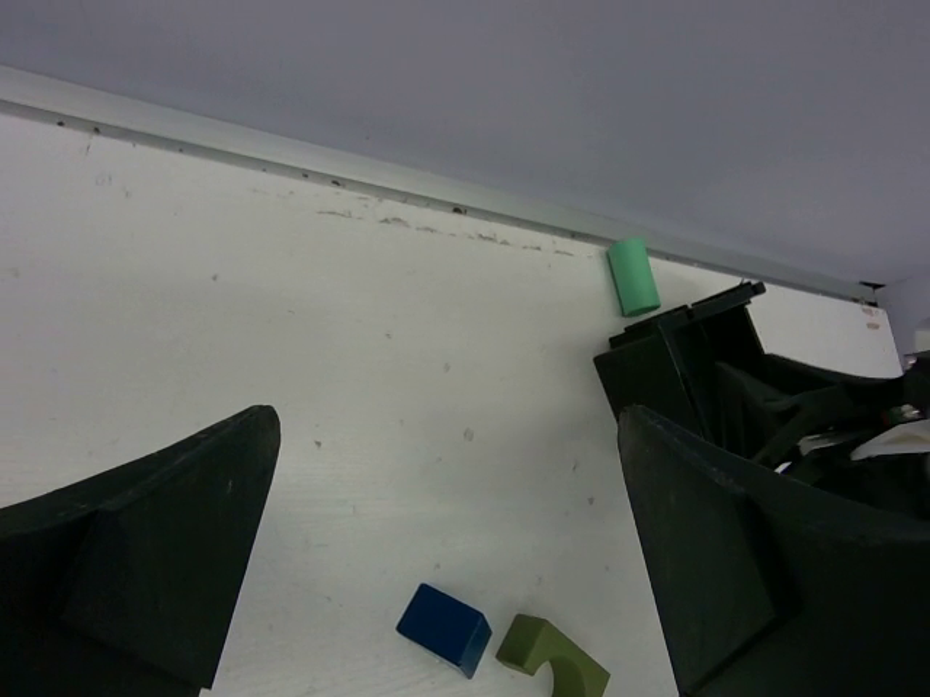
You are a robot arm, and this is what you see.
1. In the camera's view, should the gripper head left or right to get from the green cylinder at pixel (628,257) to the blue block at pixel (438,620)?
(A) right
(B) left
B
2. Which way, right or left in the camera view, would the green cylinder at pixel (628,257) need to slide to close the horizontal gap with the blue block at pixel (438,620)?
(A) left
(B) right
A
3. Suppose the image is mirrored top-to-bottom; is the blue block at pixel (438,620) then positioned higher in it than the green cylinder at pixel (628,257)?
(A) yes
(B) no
A
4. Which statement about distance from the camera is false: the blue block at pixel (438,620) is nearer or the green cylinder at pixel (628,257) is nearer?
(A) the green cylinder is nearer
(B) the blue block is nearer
A
